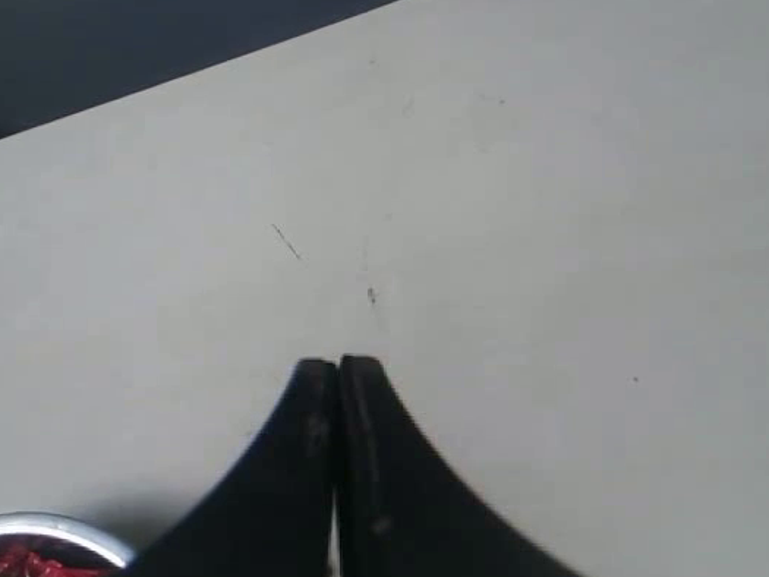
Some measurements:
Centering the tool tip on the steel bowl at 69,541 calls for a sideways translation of 106 mm left.
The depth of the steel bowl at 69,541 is 289 mm.
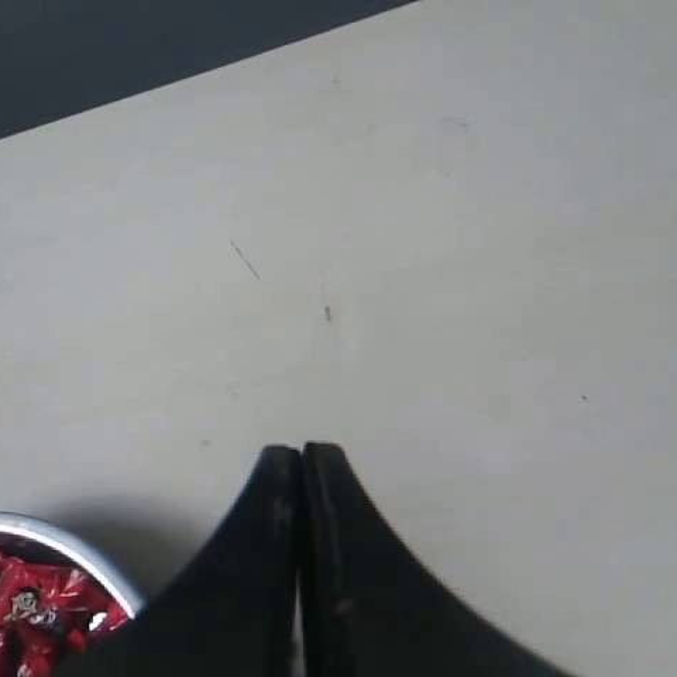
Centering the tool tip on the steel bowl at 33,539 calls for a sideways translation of 110 mm left.
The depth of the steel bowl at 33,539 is 288 mm.
